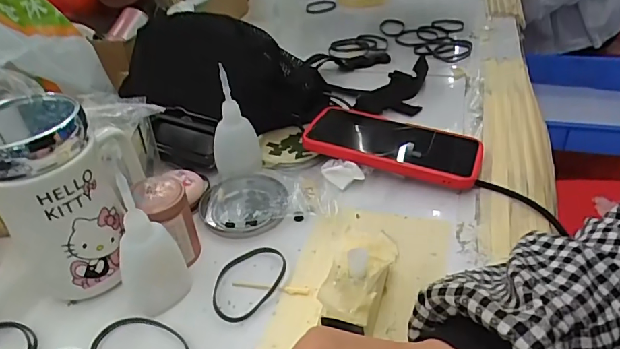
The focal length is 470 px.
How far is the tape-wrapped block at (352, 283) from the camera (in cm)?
32.3
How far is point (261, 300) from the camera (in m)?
0.354
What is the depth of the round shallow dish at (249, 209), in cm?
42.7
